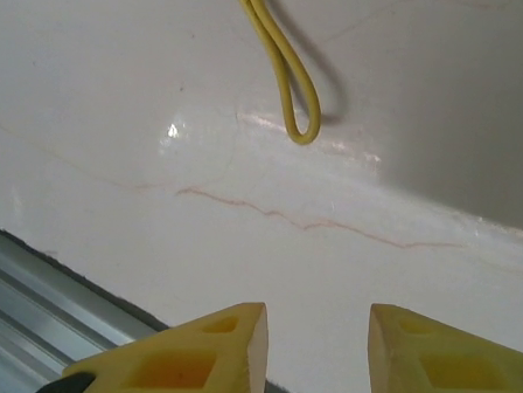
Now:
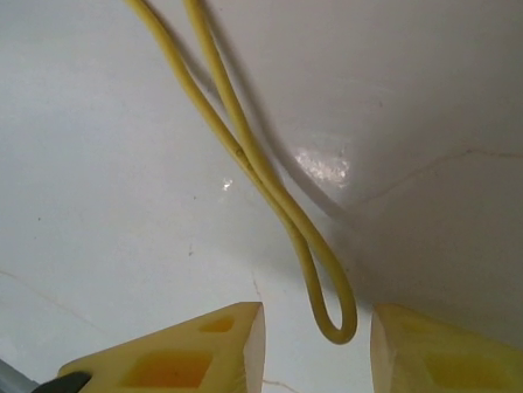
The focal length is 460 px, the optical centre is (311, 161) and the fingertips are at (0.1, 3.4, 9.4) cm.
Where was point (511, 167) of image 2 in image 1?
[446, 8]
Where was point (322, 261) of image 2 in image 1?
[299, 79]
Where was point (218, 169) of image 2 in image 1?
[217, 9]
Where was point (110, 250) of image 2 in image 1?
[103, 91]
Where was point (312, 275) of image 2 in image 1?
[286, 92]
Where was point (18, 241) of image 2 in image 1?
[6, 87]
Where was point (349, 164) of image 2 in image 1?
[326, 5]
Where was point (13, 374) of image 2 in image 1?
out of view
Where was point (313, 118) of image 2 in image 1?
out of view
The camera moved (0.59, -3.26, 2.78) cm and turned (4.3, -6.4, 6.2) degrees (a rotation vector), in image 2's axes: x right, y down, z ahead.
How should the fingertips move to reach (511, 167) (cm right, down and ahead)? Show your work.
Same point in image 1: (446, 8)
Lens distortion: small
With the camera's turn undone = (446, 8) rotated by (-4.3, 6.4, -6.2) degrees = (484, 24)
Shift in y = 24 - 167 = -143 px
Pixels from centre = 24 - 161 = -137 px
Depth = (focal length * move down - pixels from centre * move ahead) / shift = (460 * (-3.26) - (-137) * 2.78) / (-143) = (-1499.6 - (-380.86)) / (-143) = -1118.74 / (-143) = 7.8 cm
Right of the camera = (x - centre x) * depth / focal length = (511 - 311) * 7.8 / 460 = 3.4 cm
Down from the camera = (y - centre y) * depth / focal length = (167 - 161) * 7.8 / 460 = 0.1 cm
From the fingertips = (right, down, depth) - fingertips = (3.4, 0.1, 7.8) - (0.1, 3.4, 9.4) = (3.3, -3.3, -1.6) cm
Between the fingers? no
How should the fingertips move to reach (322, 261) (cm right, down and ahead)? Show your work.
Same point in image 1: (299, 79)
Lens distortion: small
With the camera's turn undone = (299, 79) rotated by (-4.3, 6.4, -6.2) degrees = (343, 113)
Shift in y = 113 - 261 = -148 px
Pixels from centre = 113 - 161 = -48 px
Depth = (focal length * move down - pixels from centre * move ahead) / shift = (460 * (-3.26) - (-48) * 2.78) / (-148) = (-1499.6 - (-133.44)) / (-148) = -1366.16 / (-148) = 9.2 cm
Right of the camera = (x - centre x) * depth / focal length = (322 - 311) * 9.2 / 460 = 0.2 cm
Down from the camera = (y - centre y) * depth / focal length = (261 - 161) * 9.2 / 460 = 2.0 cm
From the fingertips = (right, down, depth) - fingertips = (0.2, 2.0, 9.2) - (0.1, 3.4, 9.4) = (0.1, -1.4, -0.2) cm
Between the fingers? maybe
